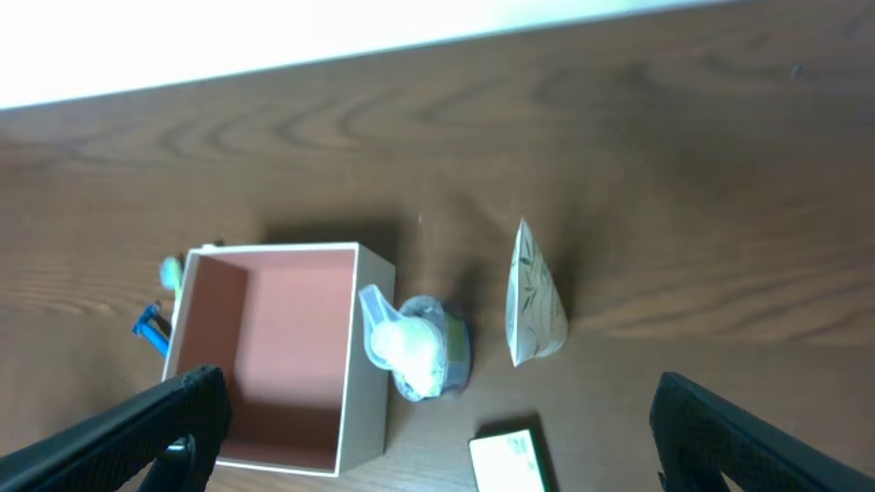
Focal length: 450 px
How far forward of the tool tip is the bottle, along the tool axis, in meters? Round it. Return JSON.
=> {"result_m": 0.19}
am i left of the bottle
Return JSON.
=> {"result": false}
